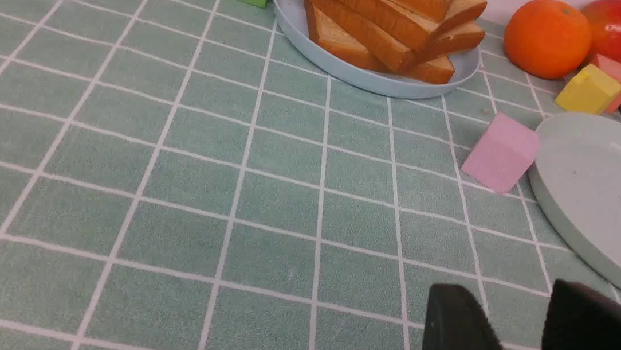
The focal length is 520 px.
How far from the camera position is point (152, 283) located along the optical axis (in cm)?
23.8

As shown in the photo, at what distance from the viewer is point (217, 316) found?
0.236 meters

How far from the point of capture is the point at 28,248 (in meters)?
0.232

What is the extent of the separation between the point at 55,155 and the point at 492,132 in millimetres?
266

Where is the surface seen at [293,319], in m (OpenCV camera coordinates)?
(-0.008, 0.070, 0.247)

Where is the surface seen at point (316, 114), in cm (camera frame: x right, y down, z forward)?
(0.4, -4.3, 36.7)

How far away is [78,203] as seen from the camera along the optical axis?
0.258 metres

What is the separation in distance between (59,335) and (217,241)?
0.085 metres

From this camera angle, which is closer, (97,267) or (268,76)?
(97,267)

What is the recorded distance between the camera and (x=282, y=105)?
0.363 meters

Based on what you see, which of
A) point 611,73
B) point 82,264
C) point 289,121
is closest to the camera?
point 82,264

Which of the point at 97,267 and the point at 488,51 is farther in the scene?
the point at 488,51

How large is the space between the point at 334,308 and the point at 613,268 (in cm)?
18.1

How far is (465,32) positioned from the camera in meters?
0.423

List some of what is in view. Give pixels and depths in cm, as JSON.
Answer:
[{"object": "empty plate", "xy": [604, 197], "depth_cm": 38.4}]

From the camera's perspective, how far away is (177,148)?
306 mm

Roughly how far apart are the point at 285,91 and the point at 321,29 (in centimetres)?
6.2

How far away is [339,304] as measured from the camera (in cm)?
26.1
